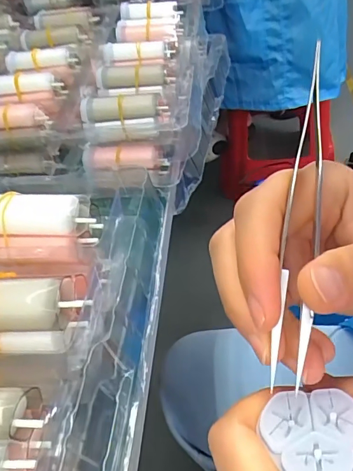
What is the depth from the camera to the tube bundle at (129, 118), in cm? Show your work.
Edge pixels: (82, 121), (168, 116)
True size parallel to the image plane ≈ 7.2 cm
Apparent size = √((168 − 82)² + (121 − 116)²) = 86 px
Focal length ≈ 420 px
Depth = focal length × true size / apparent size = 420 × 7.2 / 86 = 35.2 cm
